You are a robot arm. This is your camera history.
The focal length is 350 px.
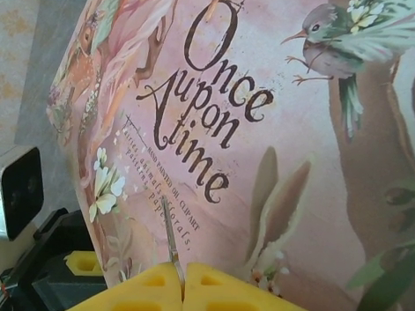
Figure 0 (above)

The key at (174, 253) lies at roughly 11.4 centimetres from the camera.
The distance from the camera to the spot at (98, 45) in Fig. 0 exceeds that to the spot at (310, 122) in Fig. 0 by 10.3 centimetres.
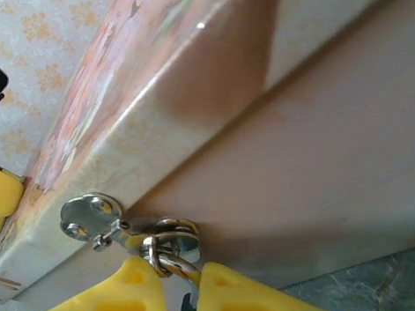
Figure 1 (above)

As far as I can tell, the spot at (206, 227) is 9.3 centimetres from the camera.
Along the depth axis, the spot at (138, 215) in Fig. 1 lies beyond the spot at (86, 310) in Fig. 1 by 2.2 centimetres.
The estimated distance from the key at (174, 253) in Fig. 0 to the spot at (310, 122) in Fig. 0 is 6.1 centimetres.
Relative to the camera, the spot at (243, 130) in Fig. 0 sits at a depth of 10.4 centimetres.
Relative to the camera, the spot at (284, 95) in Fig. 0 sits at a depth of 9.6 centimetres.
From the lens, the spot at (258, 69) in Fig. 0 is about 10.4 centimetres away.
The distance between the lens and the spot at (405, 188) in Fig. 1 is 7.4 centimetres.
